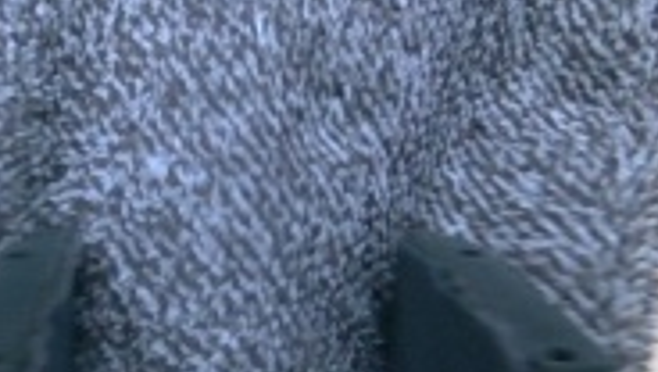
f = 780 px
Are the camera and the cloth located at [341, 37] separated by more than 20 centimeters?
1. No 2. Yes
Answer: 1. No
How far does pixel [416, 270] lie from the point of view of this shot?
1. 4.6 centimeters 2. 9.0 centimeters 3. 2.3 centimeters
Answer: 2. 9.0 centimeters
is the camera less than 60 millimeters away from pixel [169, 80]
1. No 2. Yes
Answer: 1. No
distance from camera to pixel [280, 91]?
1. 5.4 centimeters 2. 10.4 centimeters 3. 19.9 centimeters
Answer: 2. 10.4 centimeters
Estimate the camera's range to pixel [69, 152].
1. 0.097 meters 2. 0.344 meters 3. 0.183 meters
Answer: 1. 0.097 meters
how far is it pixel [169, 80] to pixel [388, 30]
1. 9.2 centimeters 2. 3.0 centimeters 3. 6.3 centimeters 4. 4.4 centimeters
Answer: 2. 3.0 centimeters
